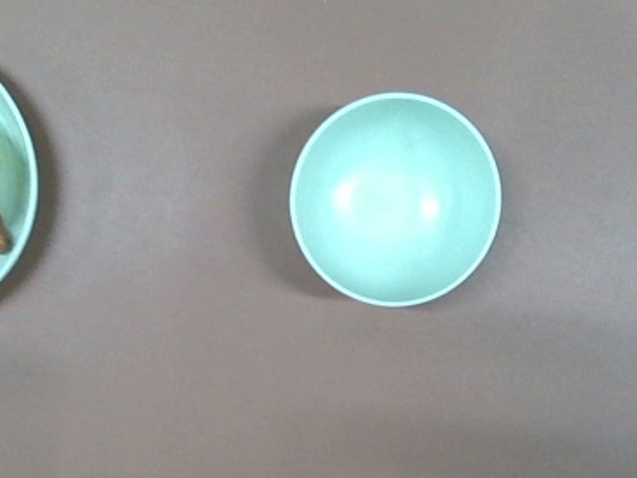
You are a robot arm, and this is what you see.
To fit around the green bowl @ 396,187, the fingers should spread 5.3 inches.
